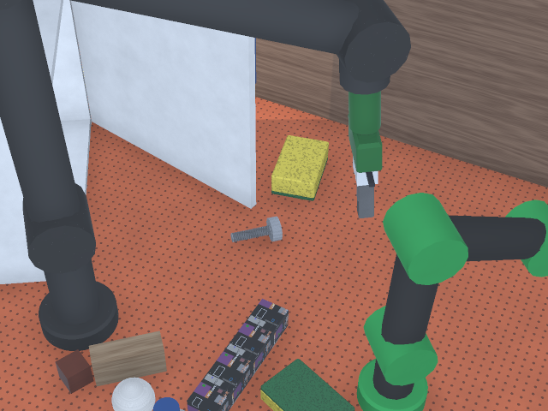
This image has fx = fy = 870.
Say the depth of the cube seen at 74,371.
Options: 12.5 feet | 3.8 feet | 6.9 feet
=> 3.8 feet
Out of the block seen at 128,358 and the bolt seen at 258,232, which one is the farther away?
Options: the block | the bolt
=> the bolt
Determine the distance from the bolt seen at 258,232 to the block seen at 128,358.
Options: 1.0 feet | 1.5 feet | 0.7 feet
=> 1.0 feet
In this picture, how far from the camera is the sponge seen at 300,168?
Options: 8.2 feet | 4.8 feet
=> 4.8 feet
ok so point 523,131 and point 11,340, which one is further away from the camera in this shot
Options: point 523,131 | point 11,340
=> point 523,131
